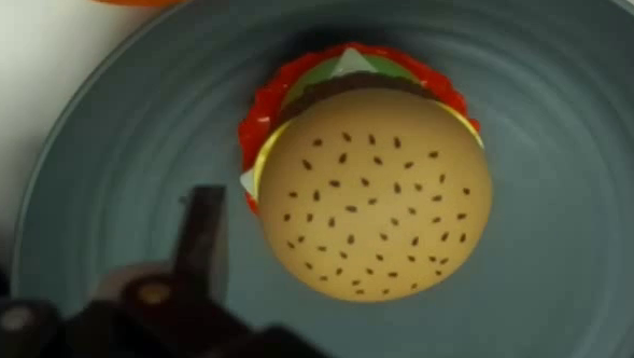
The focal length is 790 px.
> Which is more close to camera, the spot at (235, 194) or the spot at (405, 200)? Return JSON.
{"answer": "spot at (405, 200)"}
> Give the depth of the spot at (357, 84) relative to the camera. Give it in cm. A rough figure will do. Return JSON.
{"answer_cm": 23}
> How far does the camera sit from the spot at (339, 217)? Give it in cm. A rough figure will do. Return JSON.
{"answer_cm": 22}
